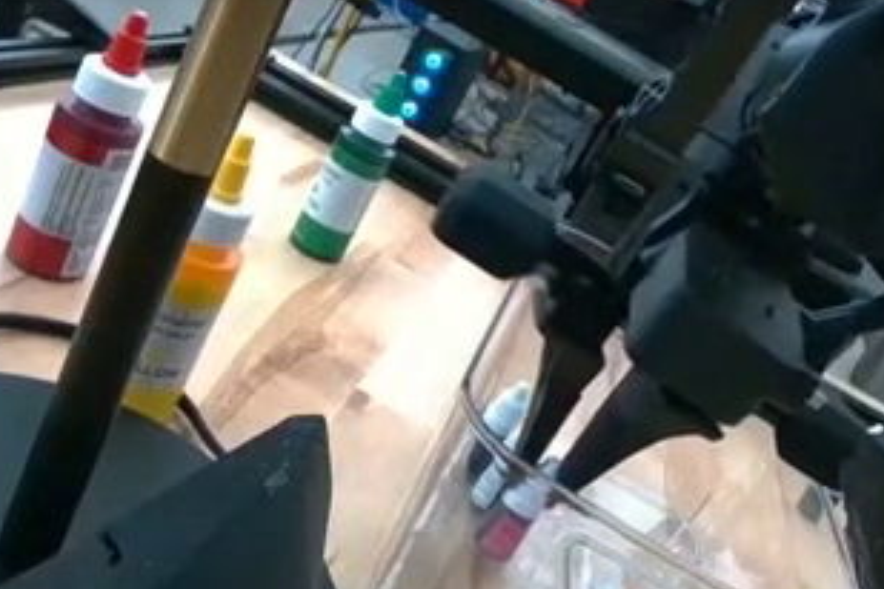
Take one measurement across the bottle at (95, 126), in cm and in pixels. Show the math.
Real size ≈ 12.6 cm
Edges: (37, 276), (140, 13)
Size in the image = √((140 - 37)² + (276 - 13)²) = 282 px
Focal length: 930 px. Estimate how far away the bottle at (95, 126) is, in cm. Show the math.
Distance = focal length · real size / size in the image = 930 · 12.6 / 282 = 41.6 cm
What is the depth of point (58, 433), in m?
0.216
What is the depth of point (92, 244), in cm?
42.5
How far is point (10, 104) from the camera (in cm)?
54.4
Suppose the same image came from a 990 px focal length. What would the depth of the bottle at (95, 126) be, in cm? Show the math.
Distance = focal length · real size / size in the image = 990 · 12.6 / 282 = 44.2 cm
